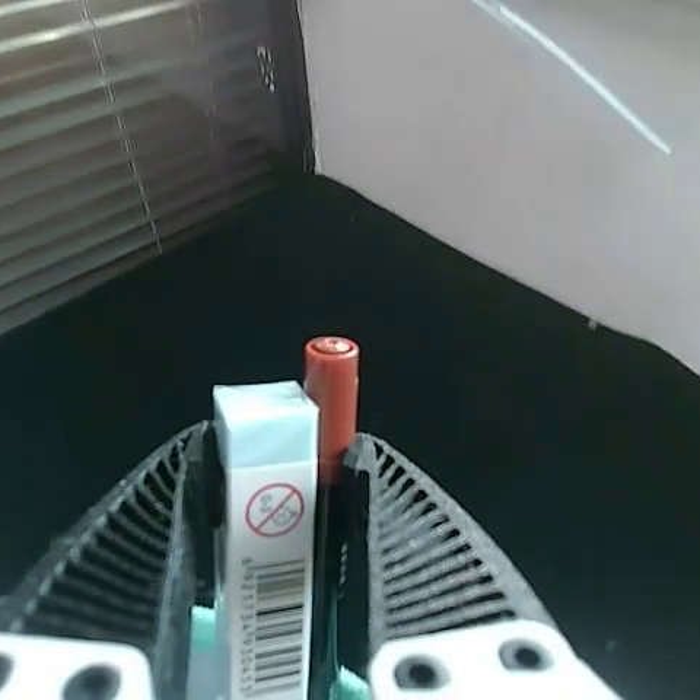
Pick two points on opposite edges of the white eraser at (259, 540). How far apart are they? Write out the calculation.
Physical size ~ 1.7 cm
Endpoints: (218, 541), (313, 540)
Size in the image = sqrt((313 - 218)**2 + (541 - 540)**2) = 95 px
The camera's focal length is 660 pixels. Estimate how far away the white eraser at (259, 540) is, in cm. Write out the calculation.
Distance = focal length * physical size / size in the image = 660 * 1.7 / 95 = 11.8 cm
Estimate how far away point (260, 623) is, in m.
0.120
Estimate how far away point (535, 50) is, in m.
0.402
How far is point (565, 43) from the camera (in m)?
0.383
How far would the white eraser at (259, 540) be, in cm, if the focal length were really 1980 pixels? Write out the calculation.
Distance = focal length * physical size / size in the image = 1980 * 1.7 / 95 = 35.4 cm
